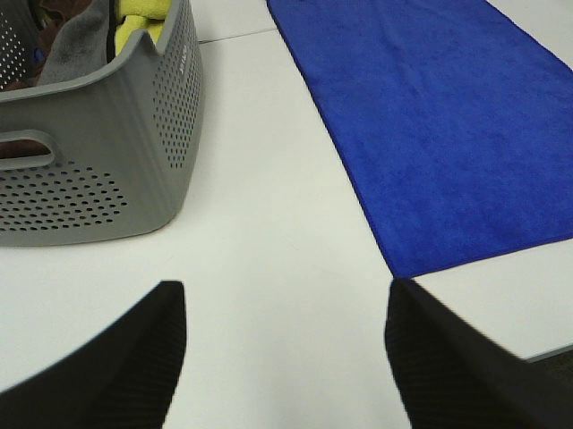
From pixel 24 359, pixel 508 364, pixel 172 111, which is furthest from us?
pixel 172 111

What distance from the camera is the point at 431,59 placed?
0.625 metres

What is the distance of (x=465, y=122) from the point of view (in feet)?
1.751

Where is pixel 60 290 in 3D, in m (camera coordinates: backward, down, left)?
(-0.419, 0.089, 0.211)

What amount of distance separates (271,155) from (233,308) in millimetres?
198

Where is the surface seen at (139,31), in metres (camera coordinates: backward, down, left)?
(-0.351, -0.129, 0.115)

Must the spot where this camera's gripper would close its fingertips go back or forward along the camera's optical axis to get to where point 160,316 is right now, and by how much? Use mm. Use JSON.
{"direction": "back", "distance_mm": 23}

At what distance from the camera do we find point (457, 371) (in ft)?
0.260

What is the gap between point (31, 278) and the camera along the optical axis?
42.9 cm

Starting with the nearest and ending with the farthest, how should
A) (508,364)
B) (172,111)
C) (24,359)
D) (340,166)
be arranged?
(508,364), (24,359), (172,111), (340,166)

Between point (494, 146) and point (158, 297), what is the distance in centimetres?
48.9

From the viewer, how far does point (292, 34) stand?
0.695 m

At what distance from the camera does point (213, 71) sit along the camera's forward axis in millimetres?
644

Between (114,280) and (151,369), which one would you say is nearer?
(151,369)

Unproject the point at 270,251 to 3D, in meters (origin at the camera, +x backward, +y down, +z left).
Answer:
(-0.431, 0.055, 0.014)

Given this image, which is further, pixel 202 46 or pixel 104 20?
pixel 202 46

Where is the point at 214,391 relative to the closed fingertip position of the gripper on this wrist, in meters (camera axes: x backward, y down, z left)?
(-0.227, 0.123, 0.055)

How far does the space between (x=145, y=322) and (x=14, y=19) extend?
589 millimetres

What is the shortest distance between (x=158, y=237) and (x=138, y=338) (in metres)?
0.379

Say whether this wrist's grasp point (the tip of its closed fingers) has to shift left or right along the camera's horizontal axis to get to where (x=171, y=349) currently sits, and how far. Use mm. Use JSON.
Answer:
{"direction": "left", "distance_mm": 27}

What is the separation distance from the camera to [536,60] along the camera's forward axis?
0.606m

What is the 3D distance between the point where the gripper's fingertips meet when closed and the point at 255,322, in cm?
27.5

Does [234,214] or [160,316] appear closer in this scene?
[160,316]

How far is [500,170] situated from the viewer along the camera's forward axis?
481 millimetres

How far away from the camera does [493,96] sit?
0.563 meters

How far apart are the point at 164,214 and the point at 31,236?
0.418 ft

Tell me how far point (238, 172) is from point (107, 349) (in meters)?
0.428
